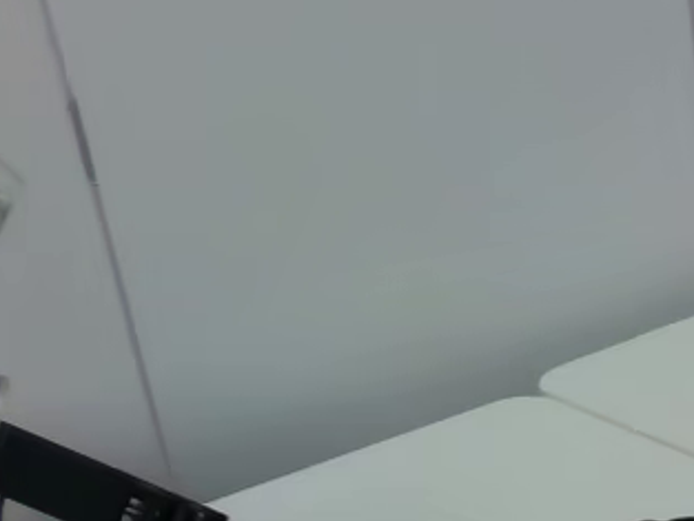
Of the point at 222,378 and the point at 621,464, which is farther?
the point at 222,378

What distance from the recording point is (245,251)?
788mm

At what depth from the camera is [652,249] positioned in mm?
878

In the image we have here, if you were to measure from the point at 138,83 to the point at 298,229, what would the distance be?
0.415 feet

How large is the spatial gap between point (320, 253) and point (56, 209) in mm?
157

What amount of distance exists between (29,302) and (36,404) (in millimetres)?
60

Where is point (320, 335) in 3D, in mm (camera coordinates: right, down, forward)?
(-16, 46, 814)

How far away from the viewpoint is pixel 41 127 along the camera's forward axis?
0.738 metres

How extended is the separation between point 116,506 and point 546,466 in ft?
0.880

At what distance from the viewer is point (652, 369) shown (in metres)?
0.788

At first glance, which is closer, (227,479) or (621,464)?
(621,464)

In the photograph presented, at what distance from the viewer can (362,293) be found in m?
0.817

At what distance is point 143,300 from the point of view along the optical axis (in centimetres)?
77.5

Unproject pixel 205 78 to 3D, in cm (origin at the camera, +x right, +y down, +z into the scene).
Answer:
(-8.0, -10.2, 76.1)

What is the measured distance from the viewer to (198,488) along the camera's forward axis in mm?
808

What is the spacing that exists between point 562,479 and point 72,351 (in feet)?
0.948

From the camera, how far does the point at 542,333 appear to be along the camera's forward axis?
86.4 centimetres

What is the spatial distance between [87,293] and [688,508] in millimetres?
353

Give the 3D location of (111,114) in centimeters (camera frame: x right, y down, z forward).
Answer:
(-13.0, -8.1, 74.9)

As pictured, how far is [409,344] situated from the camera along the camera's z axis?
0.835 meters
